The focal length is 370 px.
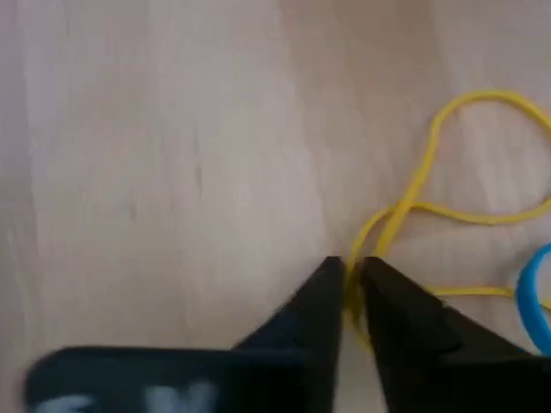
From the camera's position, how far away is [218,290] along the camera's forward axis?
0.342 feet

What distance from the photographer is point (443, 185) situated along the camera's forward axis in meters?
0.10

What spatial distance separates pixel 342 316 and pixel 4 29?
0.14m

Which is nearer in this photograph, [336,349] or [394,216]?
[336,349]

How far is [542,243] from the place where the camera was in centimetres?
8.6

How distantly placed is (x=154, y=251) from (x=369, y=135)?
0.226 ft

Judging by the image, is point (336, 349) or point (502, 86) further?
point (502, 86)

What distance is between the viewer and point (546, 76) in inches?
3.75

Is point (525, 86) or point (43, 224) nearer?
point (525, 86)

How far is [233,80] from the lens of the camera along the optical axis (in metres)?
0.11

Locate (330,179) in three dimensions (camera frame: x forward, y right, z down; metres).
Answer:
(0.102, 0.015, -0.007)

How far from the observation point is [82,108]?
0.391ft

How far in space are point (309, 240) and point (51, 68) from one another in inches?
3.86

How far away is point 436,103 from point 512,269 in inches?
1.89

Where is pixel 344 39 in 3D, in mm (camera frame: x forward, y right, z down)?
(107, 20, -49)

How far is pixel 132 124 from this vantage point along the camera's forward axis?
0.379 ft

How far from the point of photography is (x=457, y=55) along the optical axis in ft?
0.33

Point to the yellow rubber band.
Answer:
[476,161]
